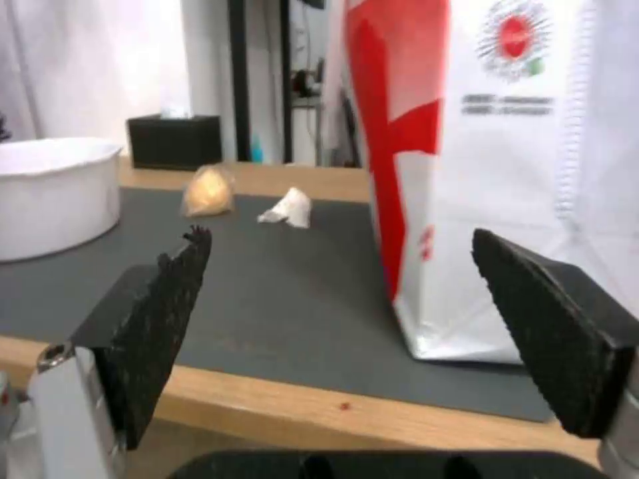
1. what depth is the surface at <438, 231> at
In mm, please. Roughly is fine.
It's about 254 mm away.
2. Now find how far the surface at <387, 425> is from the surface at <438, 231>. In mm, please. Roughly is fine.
117 mm
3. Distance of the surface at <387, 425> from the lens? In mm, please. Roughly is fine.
Close to 235 mm.
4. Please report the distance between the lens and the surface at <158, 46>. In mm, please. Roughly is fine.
Somewhere near 868 mm.
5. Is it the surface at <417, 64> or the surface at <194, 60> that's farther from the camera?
The farther one is the surface at <194, 60>.
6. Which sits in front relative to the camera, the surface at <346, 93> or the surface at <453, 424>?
I'd say the surface at <453, 424>.
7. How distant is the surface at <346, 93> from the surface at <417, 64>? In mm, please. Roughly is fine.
Somewhere around 93 mm.
